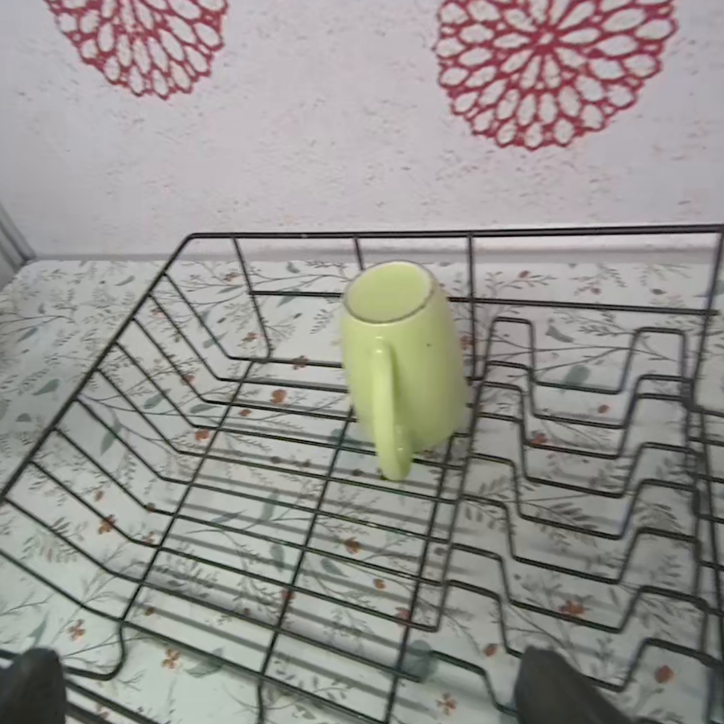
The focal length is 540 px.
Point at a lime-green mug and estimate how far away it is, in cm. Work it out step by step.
Position in the image: (402, 358)
Edge pixels: (379, 264), (423, 449)
Apparent size = sqrt((423 - 379)^2 + (449 - 264)^2) = 190 px
Actual size ≈ 12.0 cm
Depth = focal length * actual size / apparent size = 540 * 12.0 / 190 = 34.1 cm
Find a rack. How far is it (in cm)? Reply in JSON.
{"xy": [696, 509], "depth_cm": 32.8}
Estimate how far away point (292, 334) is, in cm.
53.9
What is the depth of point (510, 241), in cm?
53.8
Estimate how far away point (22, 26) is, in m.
0.571
